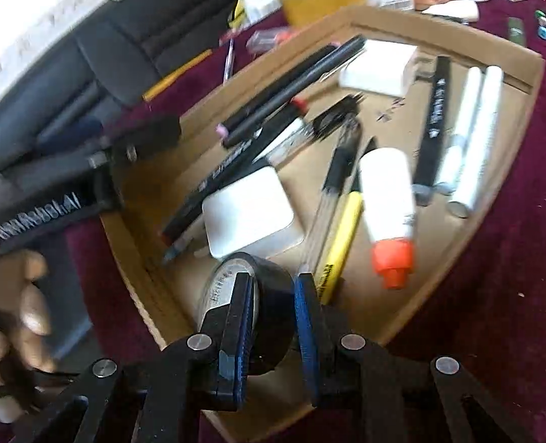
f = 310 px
I want the depth gap: how far behind the orange cap at (393, 258) is the white charger plug at (248, 211) in inches? Tell me briefly.
Approximately 1.4 in.

I want the depth gap: how far behind the spot at (507, 226) is the spot at (299, 8) in inches? Tell me briefly.
Approximately 6.1 in.

I want the depth gap: how far behind the spot at (34, 320) is the shallow cardboard tray at (522, 105) in inches? Tell me briefly.
Approximately 1.5 in.

I want the depth gap: how far behind the spot at (315, 337) is the spot at (143, 303) in inches? Tell me briefly.
Approximately 2.8 in.

From where the camera sits, does the spot at (468, 201) lie nearer than the spot at (144, 379)? Yes or no?
no

